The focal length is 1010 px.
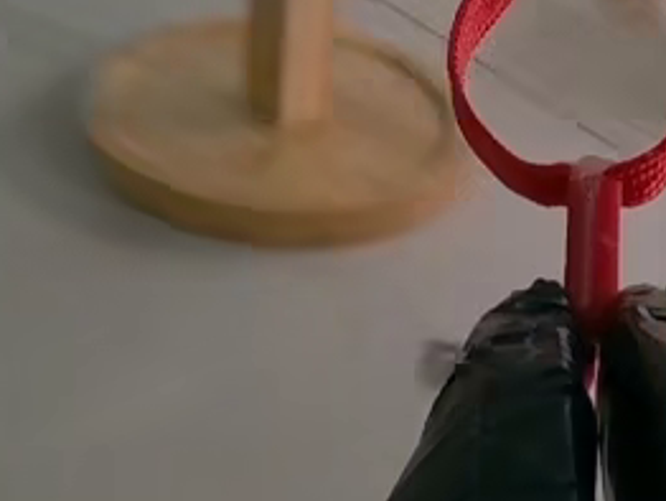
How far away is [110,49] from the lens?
36.8 cm

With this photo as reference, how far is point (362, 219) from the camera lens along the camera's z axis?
292mm

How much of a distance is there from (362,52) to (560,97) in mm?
80

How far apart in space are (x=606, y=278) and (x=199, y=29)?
0.290 meters

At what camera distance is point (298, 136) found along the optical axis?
315mm

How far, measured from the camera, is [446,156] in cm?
31.4

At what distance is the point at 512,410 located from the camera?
0.230ft

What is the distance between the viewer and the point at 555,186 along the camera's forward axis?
10.0cm

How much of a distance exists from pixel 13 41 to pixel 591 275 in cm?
31.2

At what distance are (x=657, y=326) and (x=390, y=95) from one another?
0.877 feet

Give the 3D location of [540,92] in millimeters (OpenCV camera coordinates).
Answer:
(80, -61, 380)

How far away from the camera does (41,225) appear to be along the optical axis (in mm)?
289

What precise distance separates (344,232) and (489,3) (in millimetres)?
181

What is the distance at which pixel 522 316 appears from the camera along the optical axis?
0.288 ft

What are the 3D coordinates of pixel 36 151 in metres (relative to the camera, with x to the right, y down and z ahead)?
(-0.087, -0.030, 0.315)

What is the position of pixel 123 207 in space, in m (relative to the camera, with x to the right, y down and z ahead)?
(-0.059, -0.013, 0.298)

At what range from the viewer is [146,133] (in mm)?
308
